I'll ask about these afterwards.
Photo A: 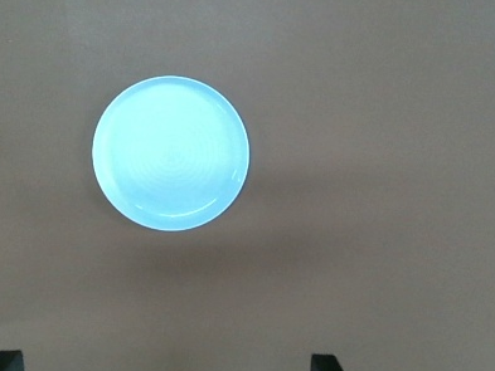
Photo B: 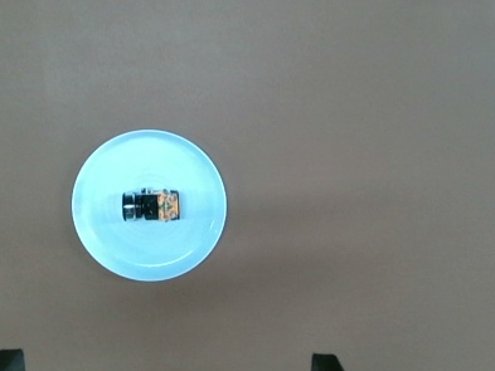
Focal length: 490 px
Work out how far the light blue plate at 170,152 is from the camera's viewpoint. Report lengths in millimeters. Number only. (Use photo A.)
581
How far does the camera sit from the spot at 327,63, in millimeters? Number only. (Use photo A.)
588
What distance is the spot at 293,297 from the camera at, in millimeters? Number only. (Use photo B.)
636
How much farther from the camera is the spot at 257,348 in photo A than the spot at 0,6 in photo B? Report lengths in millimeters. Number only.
116
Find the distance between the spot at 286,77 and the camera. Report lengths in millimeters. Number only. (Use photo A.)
586
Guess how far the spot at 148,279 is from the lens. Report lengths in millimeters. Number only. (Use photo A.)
618
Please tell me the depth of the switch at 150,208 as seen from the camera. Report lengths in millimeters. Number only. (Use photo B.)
581
